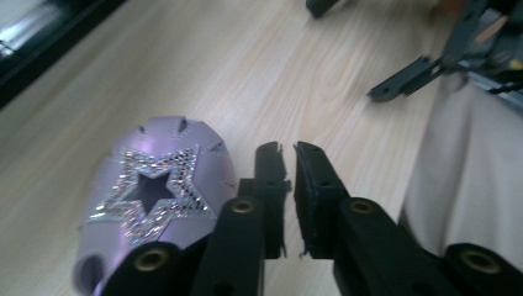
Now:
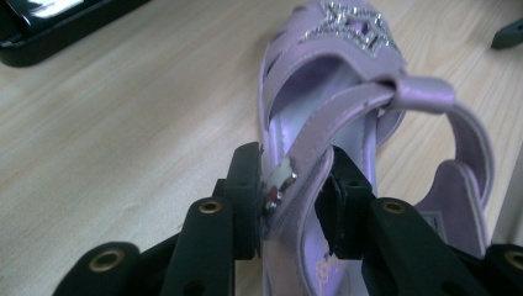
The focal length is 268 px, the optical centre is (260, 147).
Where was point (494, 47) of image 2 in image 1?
[374, 100]
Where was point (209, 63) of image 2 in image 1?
[49, 208]
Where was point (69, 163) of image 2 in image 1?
out of view
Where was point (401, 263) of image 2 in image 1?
on the gripper
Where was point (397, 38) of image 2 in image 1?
[268, 115]
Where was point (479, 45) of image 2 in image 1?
[360, 98]
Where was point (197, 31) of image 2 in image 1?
[35, 168]
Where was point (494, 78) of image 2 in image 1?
[373, 138]
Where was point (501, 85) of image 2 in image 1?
[381, 146]
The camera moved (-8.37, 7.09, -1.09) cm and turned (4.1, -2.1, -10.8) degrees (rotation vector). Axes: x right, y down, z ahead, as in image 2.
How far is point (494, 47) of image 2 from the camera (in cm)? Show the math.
Same point in image 1: (374, 100)
Lens distortion: small
Without the rotation = (374, 100) rotated by (-4.1, 2.1, 10.8) degrees = (390, 142)
Shift in x = 390 - 494 = -104 px
Pixels from centre = 390 - 260 = 130 px
Depth = (focal length * move right - pixels from centre * move ahead) / shift = (268 * (-8.37) - 130 * (-1.09)) / (-104) = (-2243.16 - (-141.7)) / (-104) = -2101.46 / (-104) = 20.2 cm
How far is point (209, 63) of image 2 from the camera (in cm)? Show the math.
Same point in image 1: (49, 208)
Lens distortion: small
Without the rotation = (49, 208) rotated by (-4.1, 2.1, 10.8) degrees = (53, 187)
Shift in x = 53 - 209 = -156 px
Pixels from centre = 53 - 260 = -207 px
Depth = (focal length * move right - pixels from centre * move ahead) / shift = (268 * (-8.37) - (-207) * (-1.09)) / (-156) = (-2243.16 - 225.63) / (-156) = -2468.79 / (-156) = 15.8 cm
